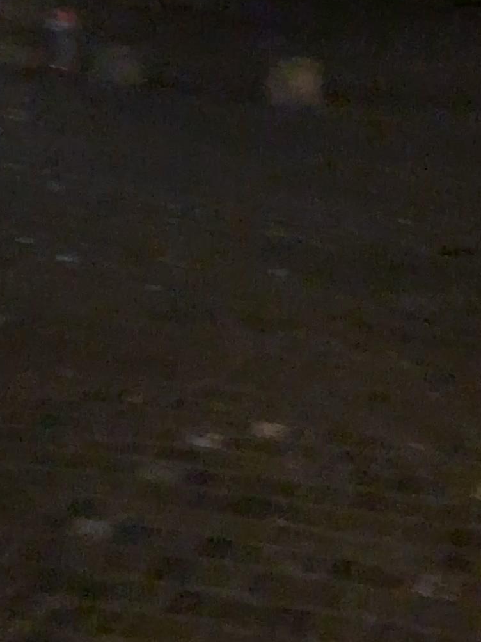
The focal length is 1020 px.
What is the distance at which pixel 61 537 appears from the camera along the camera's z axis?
7.82 feet

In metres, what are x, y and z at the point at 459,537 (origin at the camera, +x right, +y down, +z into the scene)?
(0.49, 0.49, 2.34)

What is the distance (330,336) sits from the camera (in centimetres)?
352

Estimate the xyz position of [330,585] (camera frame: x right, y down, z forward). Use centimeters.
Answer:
(19, 55, 218)

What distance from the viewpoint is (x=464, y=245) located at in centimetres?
453

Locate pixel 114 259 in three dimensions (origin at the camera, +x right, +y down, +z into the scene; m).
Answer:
(-0.55, -0.27, 4.44)

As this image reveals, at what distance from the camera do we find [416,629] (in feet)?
6.67

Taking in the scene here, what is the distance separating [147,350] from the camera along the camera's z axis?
3.45 m

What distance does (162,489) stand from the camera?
2581 millimetres

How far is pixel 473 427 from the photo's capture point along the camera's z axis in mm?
2841

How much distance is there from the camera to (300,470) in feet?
8.70

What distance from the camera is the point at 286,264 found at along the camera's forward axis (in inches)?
170
